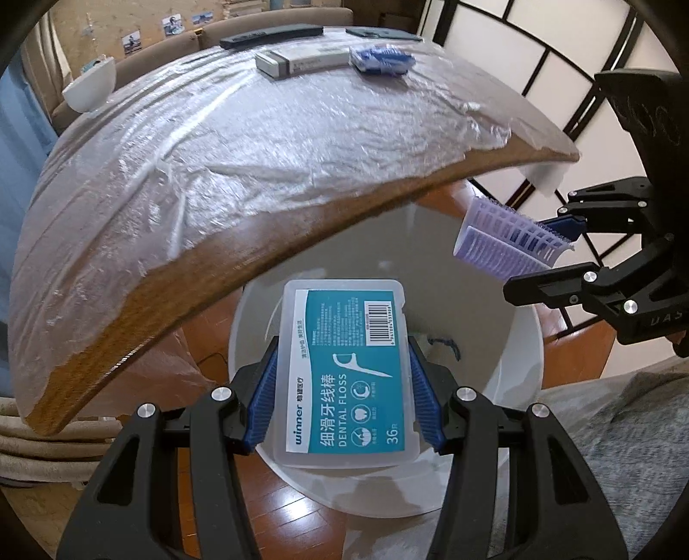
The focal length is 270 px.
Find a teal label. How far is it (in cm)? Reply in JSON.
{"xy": [346, 374], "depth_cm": 8.9}
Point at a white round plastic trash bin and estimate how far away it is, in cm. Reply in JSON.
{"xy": [522, 344], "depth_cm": 21.6}
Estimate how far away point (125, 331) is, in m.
0.093
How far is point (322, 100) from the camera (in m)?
0.177
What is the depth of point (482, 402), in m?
0.068
